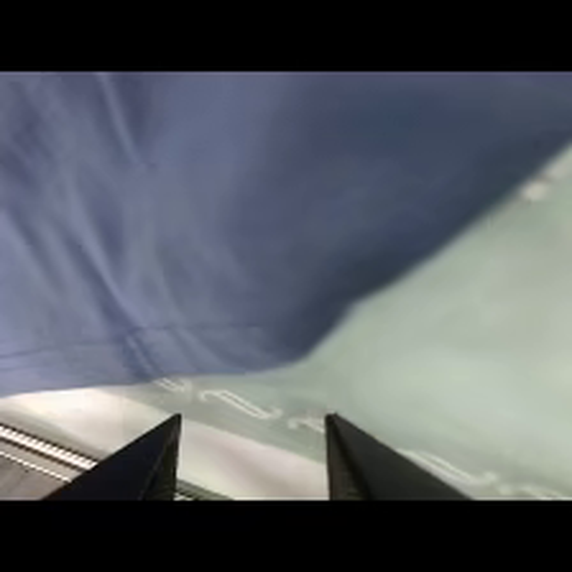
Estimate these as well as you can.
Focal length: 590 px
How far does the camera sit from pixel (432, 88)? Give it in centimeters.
12.8 cm
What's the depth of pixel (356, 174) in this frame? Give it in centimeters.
14.9 cm
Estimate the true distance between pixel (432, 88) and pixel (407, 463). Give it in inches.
3.6 in
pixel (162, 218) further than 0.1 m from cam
yes
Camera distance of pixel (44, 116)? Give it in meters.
0.182 m
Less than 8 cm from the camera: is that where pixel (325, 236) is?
no
